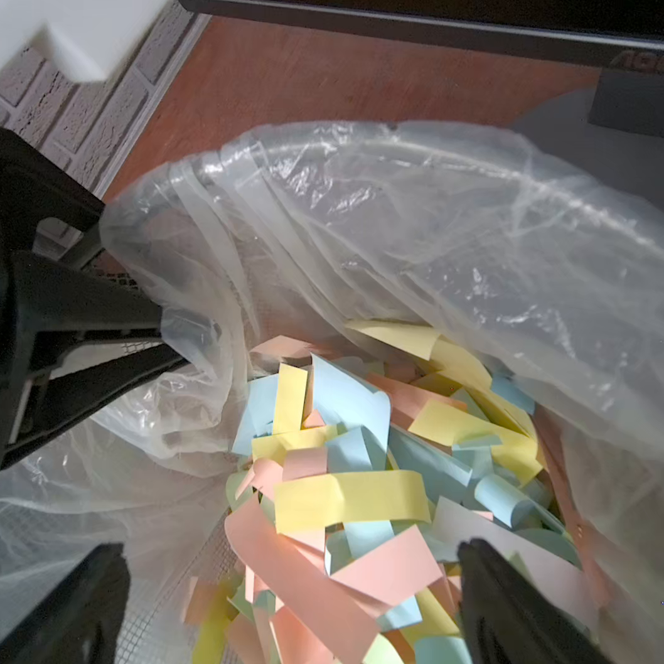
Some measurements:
In the wrist camera image, does the gripper need to move up or down to point straight at the pink sticky note at pixel (319, 602)?
[a] down
[b] up
-> a
What forward advance puts the fingertips level with the pink sticky note at pixel (319, 602)?
[a] 34 mm
[b] 16 mm
-> a
Tell me the sideways distance I'd have to cover to line up with the pink sticky note at pixel (319, 602). Give it in mm.
-> Right: 8 mm.
